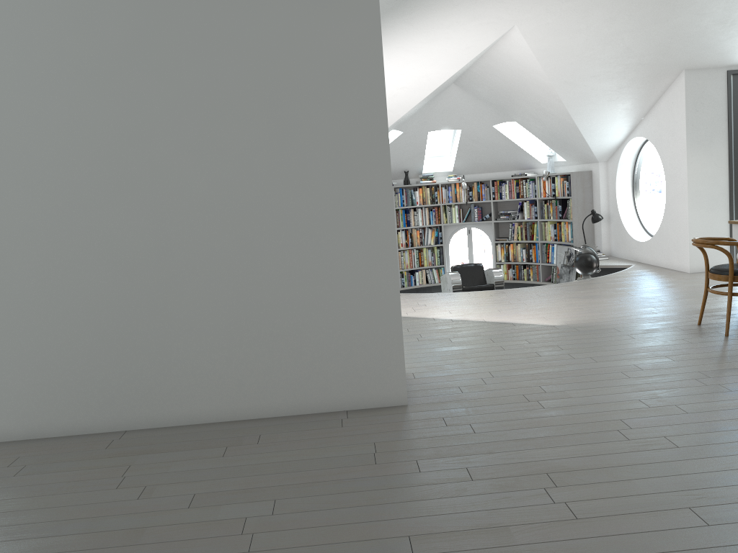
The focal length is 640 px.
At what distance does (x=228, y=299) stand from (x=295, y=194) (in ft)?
2.36

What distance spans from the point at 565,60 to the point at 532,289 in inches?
104

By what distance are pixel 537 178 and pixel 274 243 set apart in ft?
27.1

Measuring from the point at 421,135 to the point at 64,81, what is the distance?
7.91 m

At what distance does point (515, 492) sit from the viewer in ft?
8.68

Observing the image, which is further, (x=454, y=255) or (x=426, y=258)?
(x=454, y=255)

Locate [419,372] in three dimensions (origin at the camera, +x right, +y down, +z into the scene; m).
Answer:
(0.36, 0.81, 4.47)

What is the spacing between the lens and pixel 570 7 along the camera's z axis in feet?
20.8

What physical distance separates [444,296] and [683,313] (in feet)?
8.68

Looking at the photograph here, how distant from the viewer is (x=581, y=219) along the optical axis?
10275 mm

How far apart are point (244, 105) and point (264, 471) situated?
6.45ft

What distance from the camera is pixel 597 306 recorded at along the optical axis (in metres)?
6.27

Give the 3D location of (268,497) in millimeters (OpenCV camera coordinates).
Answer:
(-434, 1040, 2759)

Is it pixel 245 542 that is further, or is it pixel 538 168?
pixel 538 168

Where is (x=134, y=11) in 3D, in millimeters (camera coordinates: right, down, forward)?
(-1290, -1351, 3514)

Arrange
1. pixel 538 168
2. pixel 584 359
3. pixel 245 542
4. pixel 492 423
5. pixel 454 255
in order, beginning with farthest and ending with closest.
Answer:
pixel 454 255 → pixel 538 168 → pixel 584 359 → pixel 492 423 → pixel 245 542

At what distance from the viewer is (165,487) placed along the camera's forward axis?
2.94m

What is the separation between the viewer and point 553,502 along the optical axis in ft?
8.31

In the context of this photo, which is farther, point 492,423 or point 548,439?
point 492,423

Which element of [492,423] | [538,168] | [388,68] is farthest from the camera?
[538,168]

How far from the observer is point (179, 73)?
3561mm

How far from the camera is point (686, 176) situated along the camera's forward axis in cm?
774

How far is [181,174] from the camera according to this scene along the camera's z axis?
3.61 meters
